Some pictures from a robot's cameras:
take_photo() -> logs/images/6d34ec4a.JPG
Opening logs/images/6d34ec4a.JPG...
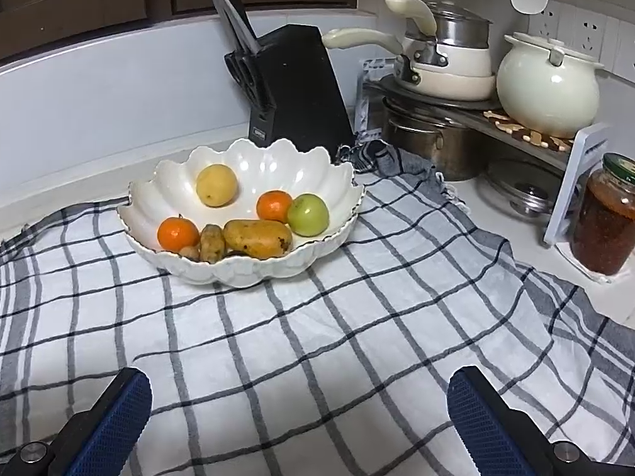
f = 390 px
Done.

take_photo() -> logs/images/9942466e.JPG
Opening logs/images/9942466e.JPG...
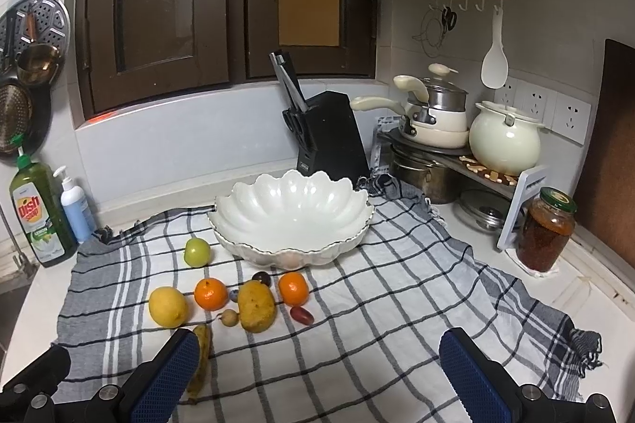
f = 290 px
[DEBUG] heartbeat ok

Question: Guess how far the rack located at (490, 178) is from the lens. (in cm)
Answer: 47.2 centimeters

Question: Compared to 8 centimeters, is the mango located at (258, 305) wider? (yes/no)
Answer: No

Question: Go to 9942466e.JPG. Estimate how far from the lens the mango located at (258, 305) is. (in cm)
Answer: 35.6 centimeters

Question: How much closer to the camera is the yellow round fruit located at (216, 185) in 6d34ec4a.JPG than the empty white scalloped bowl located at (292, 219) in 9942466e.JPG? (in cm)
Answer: 8.3 centimeters

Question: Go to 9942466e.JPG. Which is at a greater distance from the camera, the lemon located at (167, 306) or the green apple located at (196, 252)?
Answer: The green apple

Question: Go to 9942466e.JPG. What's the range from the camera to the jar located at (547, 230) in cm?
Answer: 39.8 centimeters

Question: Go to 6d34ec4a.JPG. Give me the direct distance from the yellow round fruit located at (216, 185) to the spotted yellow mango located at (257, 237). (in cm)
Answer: 12.8 centimeters

